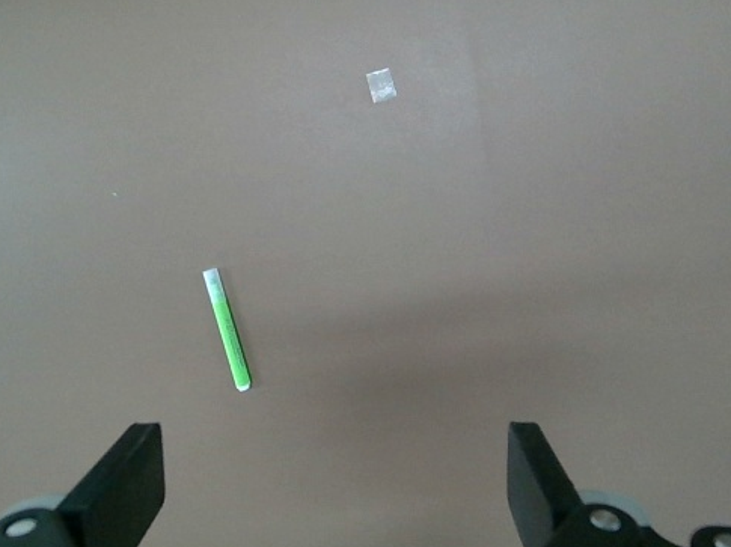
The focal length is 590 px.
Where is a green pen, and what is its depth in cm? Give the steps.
Position in the image: (213, 282)
Opposite edges: (209, 269), (245, 389)
Apparent span = sqrt((245 - 209)^2 + (389 - 269)^2) = 125 px
Actual span: about 13.2 cm
Distance = focal length * actual span / apparent span = 590 * 13.2 / 125 = 62.3 cm
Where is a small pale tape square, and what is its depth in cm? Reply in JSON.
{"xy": [380, 80], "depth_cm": 58.0}
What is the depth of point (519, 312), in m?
0.58
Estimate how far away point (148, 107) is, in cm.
60.7
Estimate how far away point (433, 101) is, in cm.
57.6
